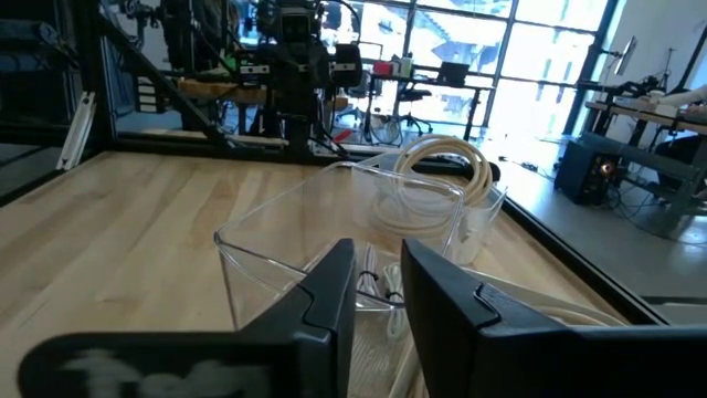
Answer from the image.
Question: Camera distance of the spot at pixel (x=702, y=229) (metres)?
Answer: Roughly 2.910 m.

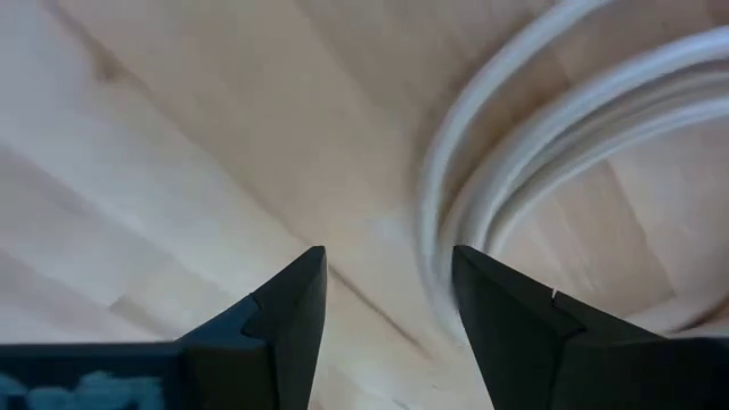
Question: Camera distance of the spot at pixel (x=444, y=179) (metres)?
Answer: Roughly 0.109 m.

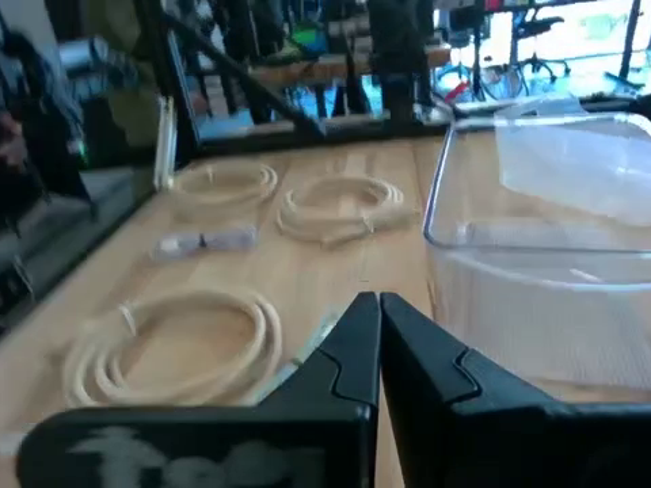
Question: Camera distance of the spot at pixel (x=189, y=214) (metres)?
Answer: Roughly 0.553 m.

